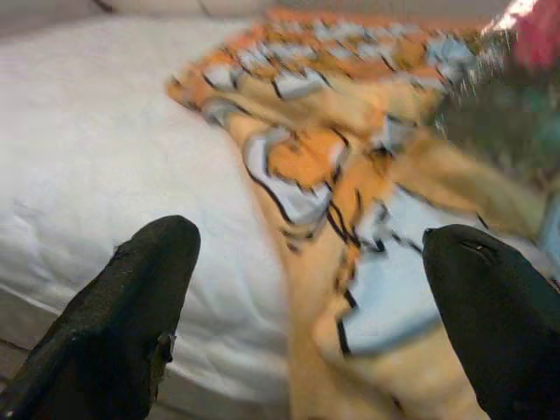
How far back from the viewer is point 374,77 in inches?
29.27

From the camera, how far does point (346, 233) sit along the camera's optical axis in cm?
34.4

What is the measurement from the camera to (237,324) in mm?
371

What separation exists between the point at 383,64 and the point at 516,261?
79.7cm

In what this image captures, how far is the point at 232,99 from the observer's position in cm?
55.3

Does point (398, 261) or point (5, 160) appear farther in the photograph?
point (5, 160)

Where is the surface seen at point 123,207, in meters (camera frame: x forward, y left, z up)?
(0.446, 0.203, 0.002)

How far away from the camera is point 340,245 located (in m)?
0.335

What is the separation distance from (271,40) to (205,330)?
861mm

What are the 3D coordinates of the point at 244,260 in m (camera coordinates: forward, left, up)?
(0.383, 0.043, -0.054)

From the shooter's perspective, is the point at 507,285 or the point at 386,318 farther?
the point at 386,318

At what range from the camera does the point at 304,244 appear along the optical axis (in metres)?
0.352

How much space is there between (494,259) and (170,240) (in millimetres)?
72

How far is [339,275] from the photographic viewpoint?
31.4 cm

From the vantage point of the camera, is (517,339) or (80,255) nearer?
(517,339)

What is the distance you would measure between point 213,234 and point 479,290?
0.353 meters

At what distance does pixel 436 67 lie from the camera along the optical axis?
2.612 ft

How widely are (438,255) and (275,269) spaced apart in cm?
28.6

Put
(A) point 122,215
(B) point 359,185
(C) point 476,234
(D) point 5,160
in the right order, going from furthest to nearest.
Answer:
1. (D) point 5,160
2. (A) point 122,215
3. (B) point 359,185
4. (C) point 476,234

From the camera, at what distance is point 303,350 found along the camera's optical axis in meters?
0.324

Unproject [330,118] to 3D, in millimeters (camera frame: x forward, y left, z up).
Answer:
(504, -64, 129)

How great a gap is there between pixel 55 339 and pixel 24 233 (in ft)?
1.652

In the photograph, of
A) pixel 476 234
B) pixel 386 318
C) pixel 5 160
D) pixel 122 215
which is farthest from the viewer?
pixel 5 160
